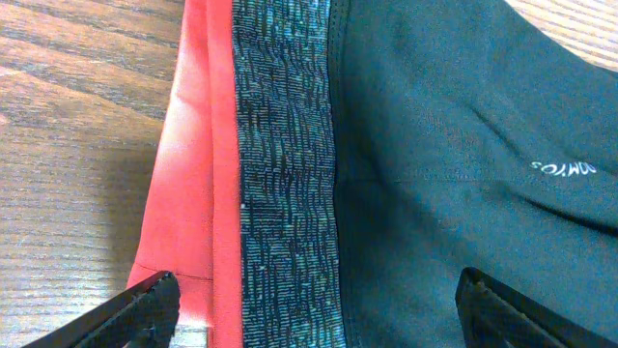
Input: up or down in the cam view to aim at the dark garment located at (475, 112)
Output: Needs to go up.
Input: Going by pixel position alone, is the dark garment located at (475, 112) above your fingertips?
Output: Yes.
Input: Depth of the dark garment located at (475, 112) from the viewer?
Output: 17.5 centimeters or so.
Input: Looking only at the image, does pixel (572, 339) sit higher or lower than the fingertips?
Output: Pixel (572, 339) is lower in the image.
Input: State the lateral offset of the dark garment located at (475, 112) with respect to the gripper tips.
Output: Maybe 9.3 centimeters right.
